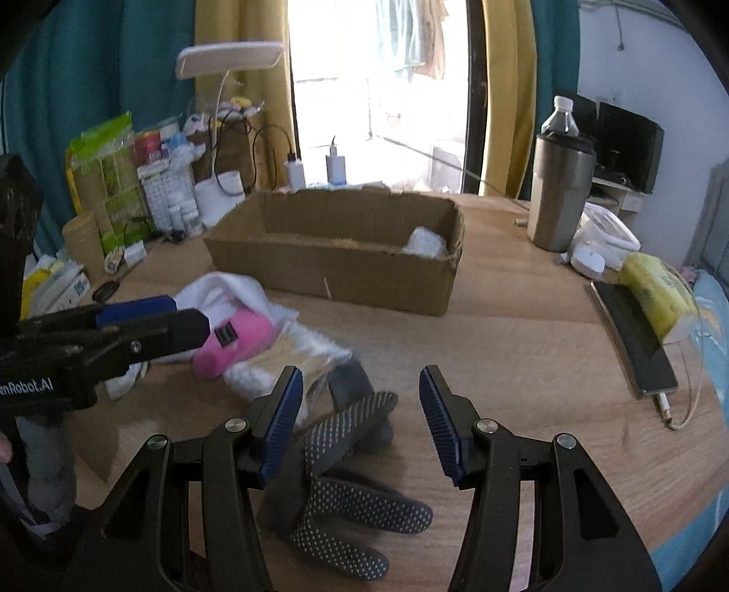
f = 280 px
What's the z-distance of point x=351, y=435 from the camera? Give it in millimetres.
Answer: 149
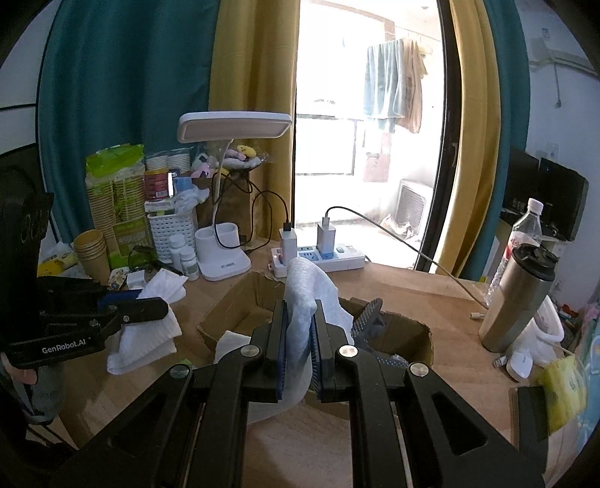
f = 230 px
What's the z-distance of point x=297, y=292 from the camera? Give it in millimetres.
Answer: 112
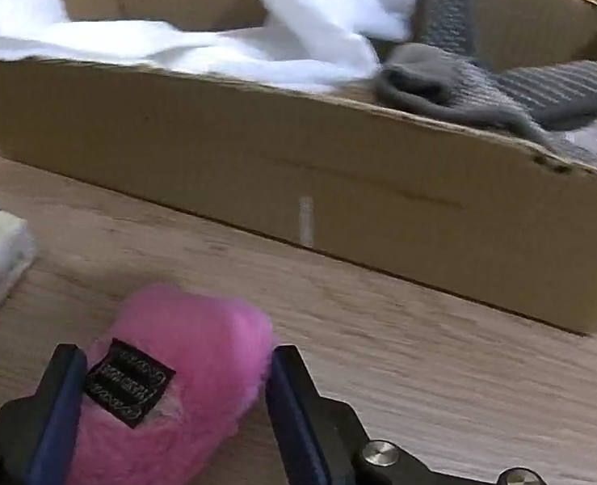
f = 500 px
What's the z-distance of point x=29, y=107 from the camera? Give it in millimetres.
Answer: 154
